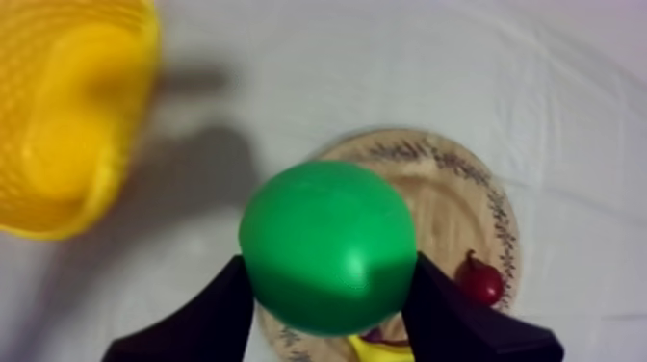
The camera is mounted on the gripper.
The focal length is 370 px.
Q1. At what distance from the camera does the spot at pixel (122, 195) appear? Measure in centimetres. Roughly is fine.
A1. It's about 35 cm away.

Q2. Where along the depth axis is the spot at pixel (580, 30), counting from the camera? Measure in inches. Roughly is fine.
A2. About 17 in.

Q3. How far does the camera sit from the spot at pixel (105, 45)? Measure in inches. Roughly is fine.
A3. Around 13 in.

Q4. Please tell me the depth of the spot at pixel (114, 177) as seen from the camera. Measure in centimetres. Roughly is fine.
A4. Maybe 25 cm.

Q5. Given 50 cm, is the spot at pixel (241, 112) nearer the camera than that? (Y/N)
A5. Y.

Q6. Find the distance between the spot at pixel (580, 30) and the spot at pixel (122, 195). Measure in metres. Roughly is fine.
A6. About 0.66 m apart.

